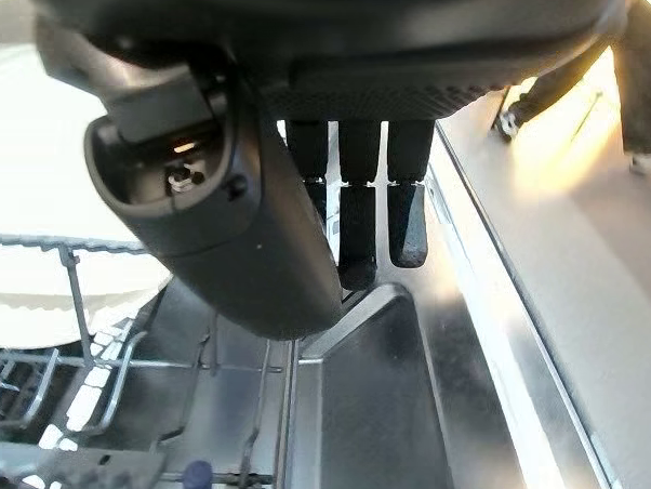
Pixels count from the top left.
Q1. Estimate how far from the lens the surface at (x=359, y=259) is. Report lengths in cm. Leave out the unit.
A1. 13.8

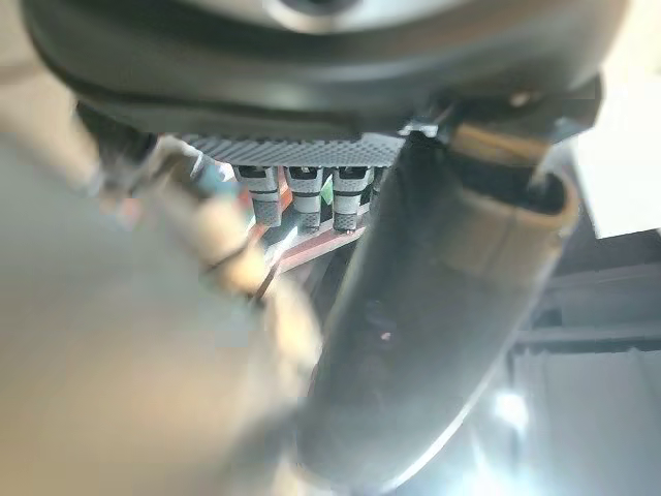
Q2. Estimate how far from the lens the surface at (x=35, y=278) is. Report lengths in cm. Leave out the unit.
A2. 13.2

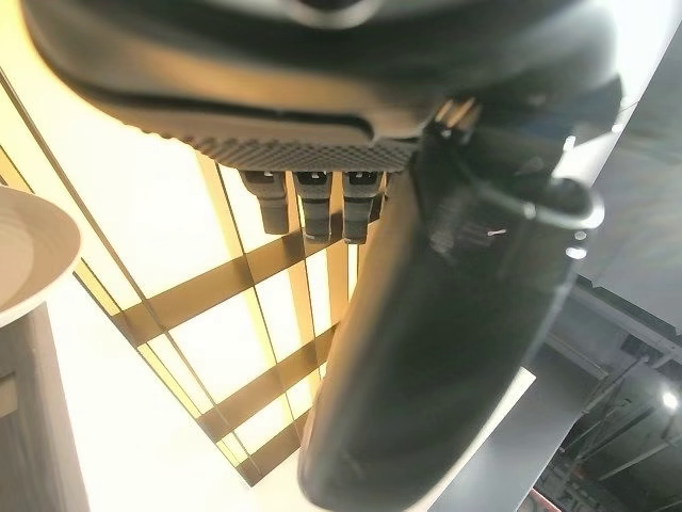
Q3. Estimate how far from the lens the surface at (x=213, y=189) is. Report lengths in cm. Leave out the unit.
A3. 68.6

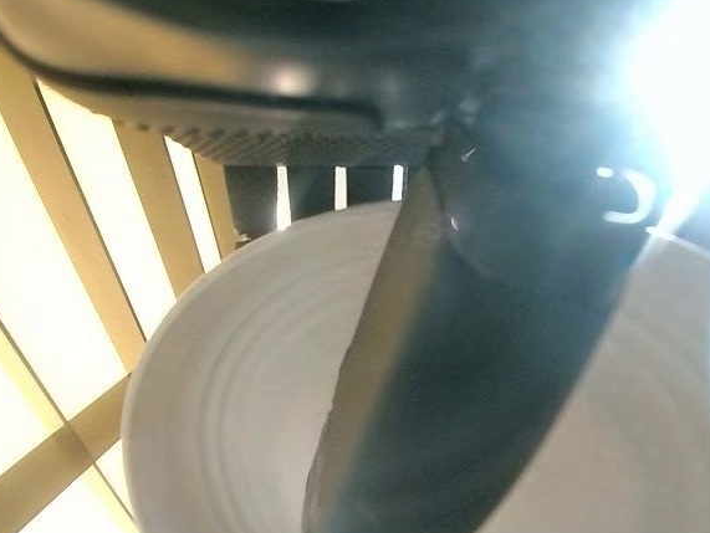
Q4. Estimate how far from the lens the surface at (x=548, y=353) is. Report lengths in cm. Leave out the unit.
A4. 6.8

